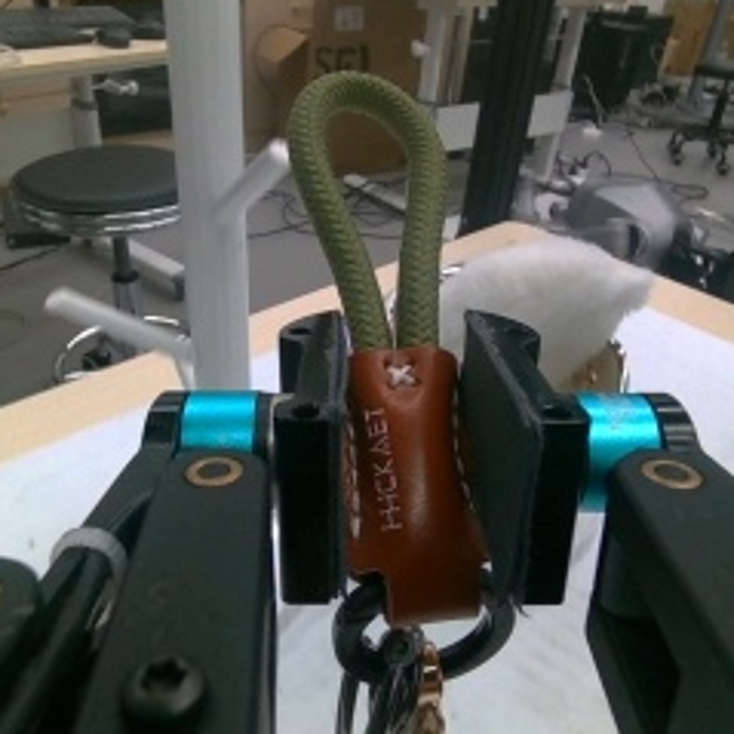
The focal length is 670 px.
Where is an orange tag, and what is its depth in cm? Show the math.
Pixel: (413, 529)
Opposite edges: (401, 352), (420, 621)
Size in the image = sqrt((420 - 401)^2 + (621 - 352)^2) = 270 px
Actual size: about 3.9 cm
Depth = focal length * actual size / size in the image = 670 * 3.9 / 270 = 9.7 cm
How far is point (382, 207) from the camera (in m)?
2.50
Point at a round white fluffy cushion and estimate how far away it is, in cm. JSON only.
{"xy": [548, 281], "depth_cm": 26.6}
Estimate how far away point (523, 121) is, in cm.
135.2
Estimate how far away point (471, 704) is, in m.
0.27
